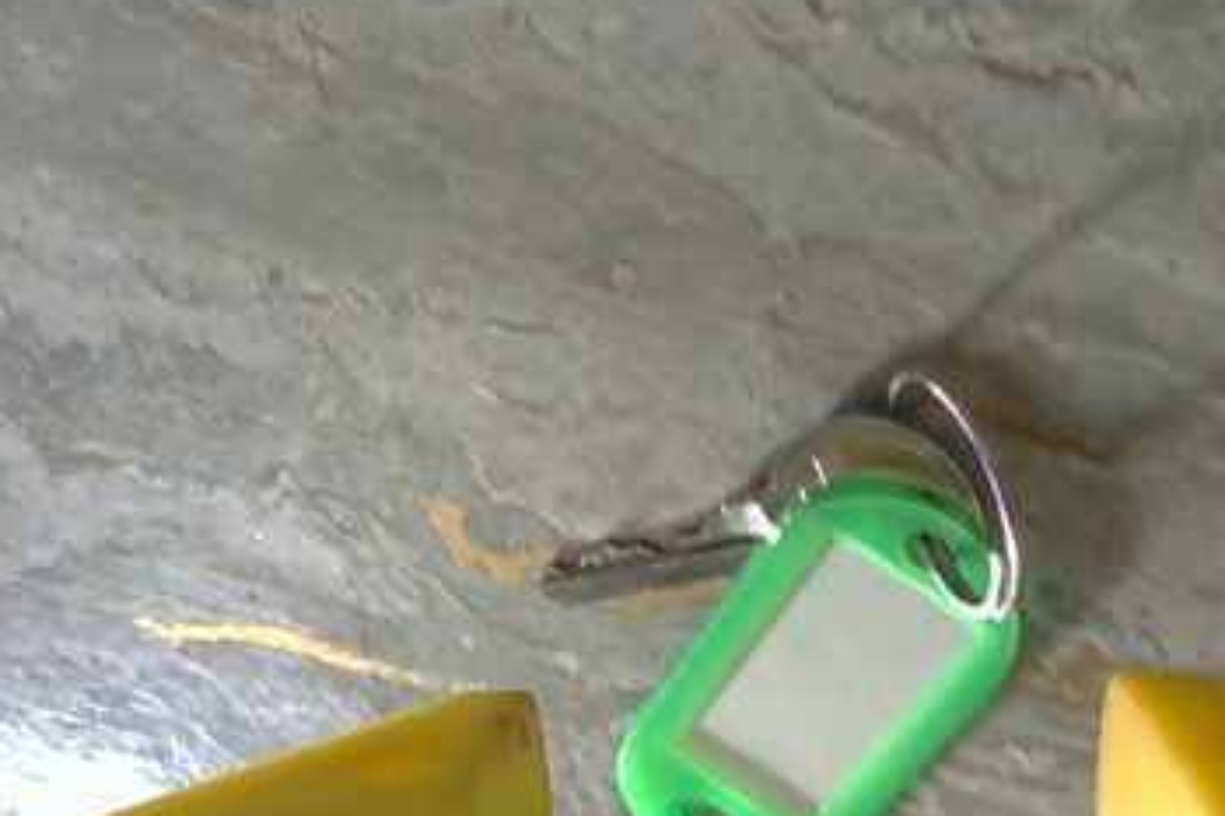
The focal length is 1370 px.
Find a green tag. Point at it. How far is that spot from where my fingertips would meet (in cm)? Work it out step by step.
Where the fingertips would meet: at (825, 750), depth: about 9.3 cm
Green tag: at (841, 667), depth: about 11.6 cm
Ahead = object depth - fingertip depth = 11.6 - 9.3 = 2.3 cm
Right of the fingertips: about 0.2 cm
Down from the fingertips: about 0.1 cm
Total distance = sqrt(ahead^2 + right^2 + down^2) = sqrt(2.3^2 + 0.2^2 + 0.1^2) = 2.3 cm
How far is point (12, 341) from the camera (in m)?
0.13
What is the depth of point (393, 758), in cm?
8.1
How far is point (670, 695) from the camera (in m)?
0.12
